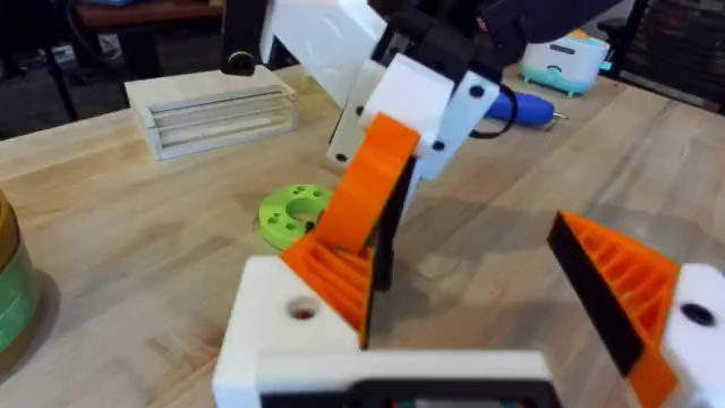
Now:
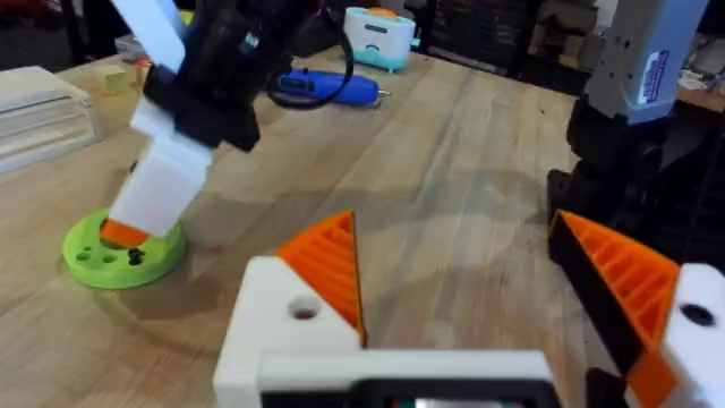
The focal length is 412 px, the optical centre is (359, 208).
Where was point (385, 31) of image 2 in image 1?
[572, 52]
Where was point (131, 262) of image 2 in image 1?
[306, 232]
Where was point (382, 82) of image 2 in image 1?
[559, 104]
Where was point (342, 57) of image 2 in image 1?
[519, 75]
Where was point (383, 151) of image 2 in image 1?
[547, 175]
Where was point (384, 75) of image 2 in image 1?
[563, 97]
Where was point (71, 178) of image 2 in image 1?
[271, 157]
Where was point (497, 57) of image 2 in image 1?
[710, 89]
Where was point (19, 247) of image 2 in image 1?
[229, 204]
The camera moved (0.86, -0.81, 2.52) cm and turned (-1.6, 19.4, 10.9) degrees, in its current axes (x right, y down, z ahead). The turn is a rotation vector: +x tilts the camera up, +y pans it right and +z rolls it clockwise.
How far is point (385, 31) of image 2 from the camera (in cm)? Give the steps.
Match in image 1: (572, 52)
Lens distortion: small
With the camera's turn undone = (572, 52) rotated by (1.6, -19.4, -10.9) degrees = (388, 32)
Disparity in x = 388 - 385 = 3 px, too small to triangulate
Depth ≈ 75.9 cm
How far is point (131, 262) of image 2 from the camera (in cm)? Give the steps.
Match in image 1: (306, 232)
Lens distortion: small
With the camera's turn undone = (306, 232) rotated by (1.6, -19.4, -10.9) degrees = (158, 247)
Disparity in x = 158 - 131 = 27 px
Pixels from centre = 158 - 359 = -201 px
Depth = (focal length * move right - pixels from centre * move ahead) / disparity = (412 * 0.86 - (-201) * 2.52) / 27 = (354.32 - (-506.52)) / 27 = 860.84 / 27 = 31.9 cm
